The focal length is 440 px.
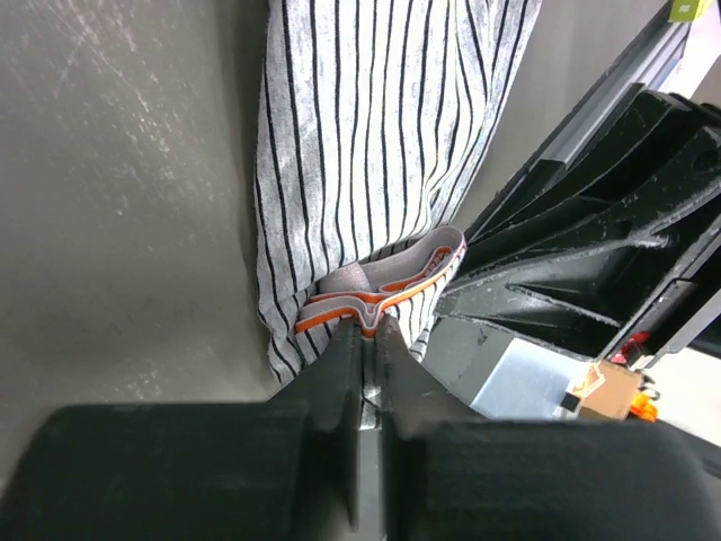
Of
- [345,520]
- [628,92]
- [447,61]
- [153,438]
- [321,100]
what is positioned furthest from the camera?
[628,92]

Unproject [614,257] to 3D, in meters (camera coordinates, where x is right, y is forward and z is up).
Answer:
(0.100, 0.177, 0.006)

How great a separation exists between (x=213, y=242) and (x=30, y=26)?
0.192ft

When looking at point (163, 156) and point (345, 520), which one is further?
point (163, 156)

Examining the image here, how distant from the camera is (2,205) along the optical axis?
81 millimetres

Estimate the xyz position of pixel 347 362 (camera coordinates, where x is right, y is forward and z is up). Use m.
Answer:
(-0.004, 0.102, -0.021)

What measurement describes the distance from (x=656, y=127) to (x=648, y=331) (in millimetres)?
83

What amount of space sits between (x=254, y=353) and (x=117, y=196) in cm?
6.9

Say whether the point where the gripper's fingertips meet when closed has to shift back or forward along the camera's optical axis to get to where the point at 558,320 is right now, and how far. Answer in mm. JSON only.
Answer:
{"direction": "forward", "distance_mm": 48}

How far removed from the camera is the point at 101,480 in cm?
3.1

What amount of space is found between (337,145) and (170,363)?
0.077 metres

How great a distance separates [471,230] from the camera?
0.248 metres

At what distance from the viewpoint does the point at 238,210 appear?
4.82 inches

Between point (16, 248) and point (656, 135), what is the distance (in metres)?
0.202

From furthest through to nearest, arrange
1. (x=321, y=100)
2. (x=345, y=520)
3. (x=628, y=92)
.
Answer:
(x=628, y=92) > (x=321, y=100) > (x=345, y=520)

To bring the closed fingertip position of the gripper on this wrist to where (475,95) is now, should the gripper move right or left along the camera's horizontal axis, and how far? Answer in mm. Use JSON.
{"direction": "right", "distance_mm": 36}

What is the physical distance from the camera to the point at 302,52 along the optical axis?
10.4 cm

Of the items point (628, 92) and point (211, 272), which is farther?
point (628, 92)

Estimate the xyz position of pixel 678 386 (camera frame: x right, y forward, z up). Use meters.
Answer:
(2.504, 3.486, -0.919)

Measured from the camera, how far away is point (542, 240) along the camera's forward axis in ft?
0.577

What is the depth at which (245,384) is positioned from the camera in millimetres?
149

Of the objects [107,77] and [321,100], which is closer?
[107,77]

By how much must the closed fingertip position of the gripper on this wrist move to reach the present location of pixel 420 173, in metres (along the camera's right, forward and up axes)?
(0.018, 0.001, 0.053)

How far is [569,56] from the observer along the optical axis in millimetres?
277

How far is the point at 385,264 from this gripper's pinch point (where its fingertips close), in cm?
2.6

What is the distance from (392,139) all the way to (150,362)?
0.095 m

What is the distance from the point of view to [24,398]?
0.313 feet
